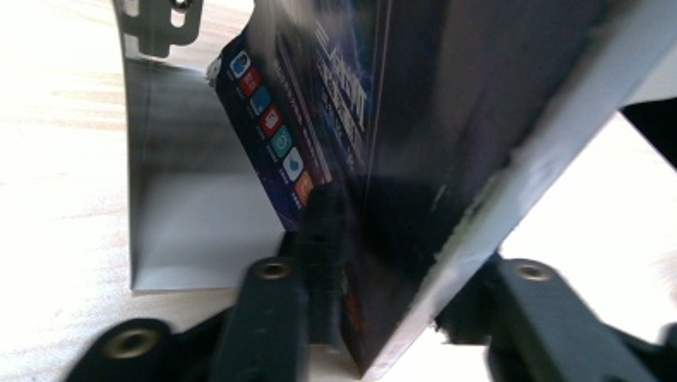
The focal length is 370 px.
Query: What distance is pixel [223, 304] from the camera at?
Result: The range from the camera to pixel [223, 304] is 14.7 centimetres.
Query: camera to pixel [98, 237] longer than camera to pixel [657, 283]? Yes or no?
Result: No
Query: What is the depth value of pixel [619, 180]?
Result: Along the camera's viewing axis, pixel [619, 180] is 35.1 centimetres out.
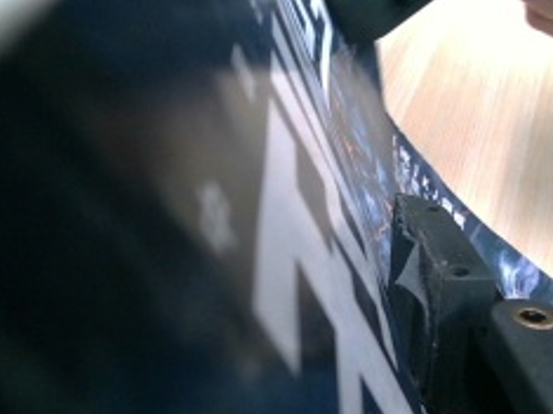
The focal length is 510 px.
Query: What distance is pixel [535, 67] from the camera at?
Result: The range from the camera to pixel [535, 67] is 37.0 centimetres.
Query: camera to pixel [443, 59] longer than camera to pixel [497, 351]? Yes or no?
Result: Yes
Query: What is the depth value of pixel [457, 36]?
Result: Along the camera's viewing axis, pixel [457, 36] is 37.0 centimetres out.
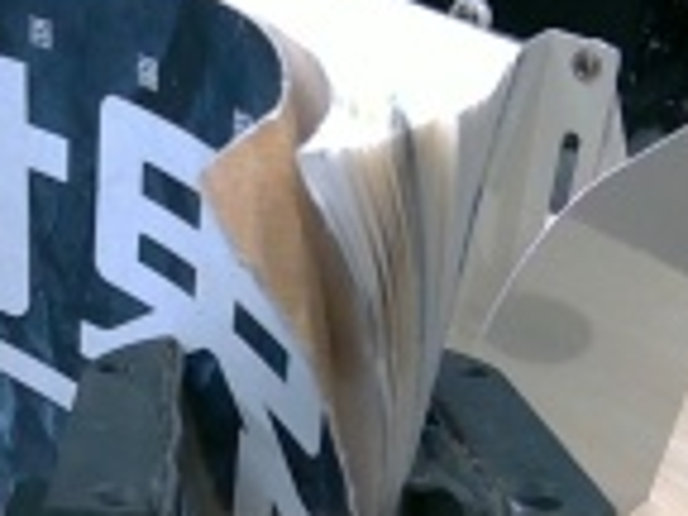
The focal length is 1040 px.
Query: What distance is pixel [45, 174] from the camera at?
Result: The range from the camera to pixel [45, 174] is 9.7 centimetres.
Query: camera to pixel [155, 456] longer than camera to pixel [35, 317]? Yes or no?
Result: No
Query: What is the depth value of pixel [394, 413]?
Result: Along the camera's viewing axis, pixel [394, 413] is 7.8 centimetres out.
